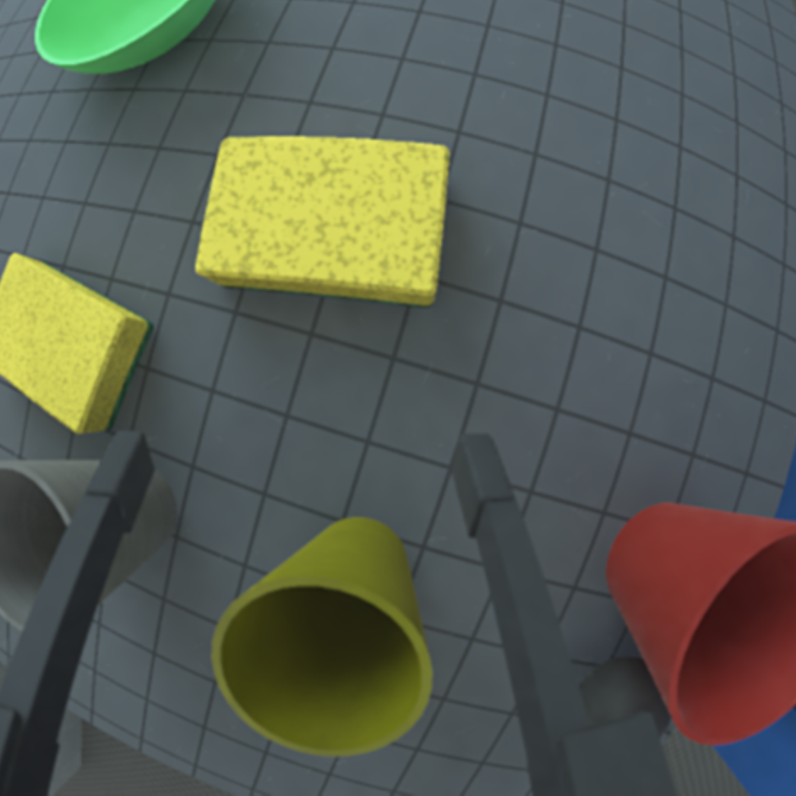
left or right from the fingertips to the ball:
right
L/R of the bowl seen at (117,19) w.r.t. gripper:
left
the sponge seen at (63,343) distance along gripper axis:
100 millimeters
